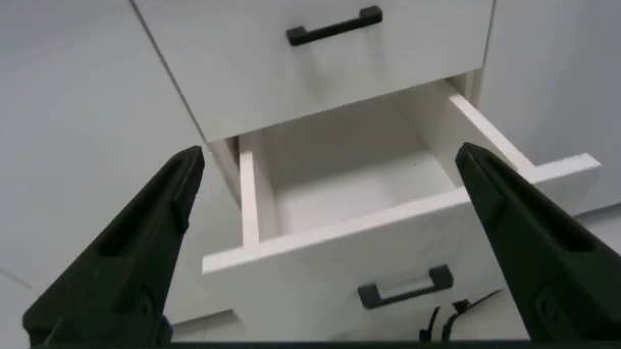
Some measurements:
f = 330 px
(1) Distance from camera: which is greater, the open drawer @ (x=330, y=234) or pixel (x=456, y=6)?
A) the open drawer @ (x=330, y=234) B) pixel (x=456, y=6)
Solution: B)
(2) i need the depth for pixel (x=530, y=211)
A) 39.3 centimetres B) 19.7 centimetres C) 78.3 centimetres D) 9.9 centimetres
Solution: D)
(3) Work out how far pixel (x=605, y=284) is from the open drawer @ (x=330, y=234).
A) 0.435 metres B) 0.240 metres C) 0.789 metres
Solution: B)
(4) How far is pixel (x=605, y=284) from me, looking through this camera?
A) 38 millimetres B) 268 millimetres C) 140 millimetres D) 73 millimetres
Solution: D)
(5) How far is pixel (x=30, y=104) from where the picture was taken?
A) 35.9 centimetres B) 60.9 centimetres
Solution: A)
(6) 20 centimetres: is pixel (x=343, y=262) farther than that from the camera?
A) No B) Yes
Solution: B)
